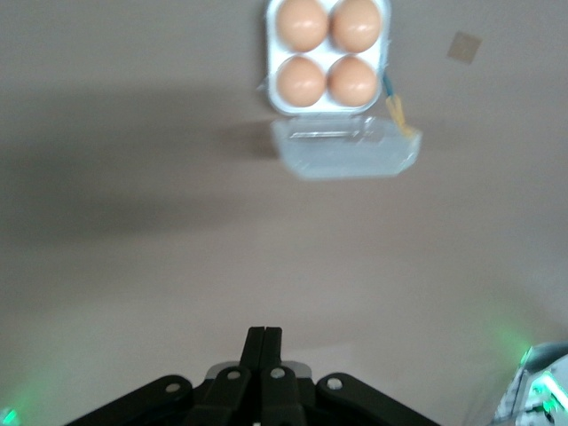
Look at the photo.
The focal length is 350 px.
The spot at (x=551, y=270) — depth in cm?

51.1 cm.

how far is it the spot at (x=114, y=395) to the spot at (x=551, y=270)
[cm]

67.7 cm.

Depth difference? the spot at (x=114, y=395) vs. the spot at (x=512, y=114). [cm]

12.3 cm.

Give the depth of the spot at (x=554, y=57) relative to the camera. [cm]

35.4 cm.

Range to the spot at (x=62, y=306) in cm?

41.2 cm.

